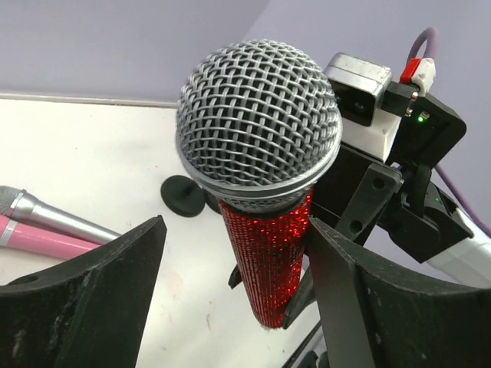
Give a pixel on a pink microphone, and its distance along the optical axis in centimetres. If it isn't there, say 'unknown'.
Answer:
<37, 239>, 43cm
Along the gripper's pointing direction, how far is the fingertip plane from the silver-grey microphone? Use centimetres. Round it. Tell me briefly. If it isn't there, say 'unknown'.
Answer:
18cm in the pointing direction.
